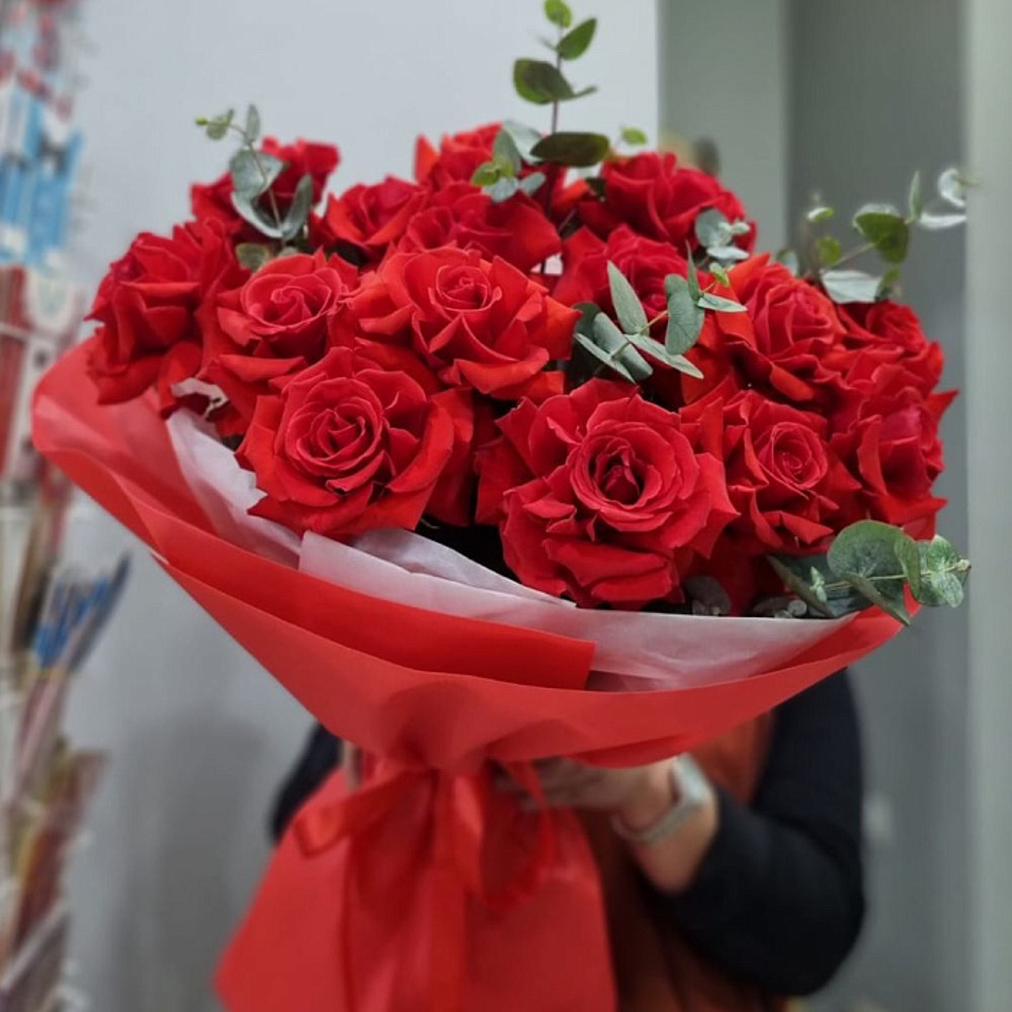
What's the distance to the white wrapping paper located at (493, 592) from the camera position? 57.9 cm.
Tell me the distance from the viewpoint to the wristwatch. 80.7 cm.
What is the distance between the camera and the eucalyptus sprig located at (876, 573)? 55.2 cm.
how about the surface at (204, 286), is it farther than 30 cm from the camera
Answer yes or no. Yes.
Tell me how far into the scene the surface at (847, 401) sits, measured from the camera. 60.8 cm.
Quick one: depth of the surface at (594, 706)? 59.1 cm.
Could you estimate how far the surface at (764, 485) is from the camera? 56.7 cm.
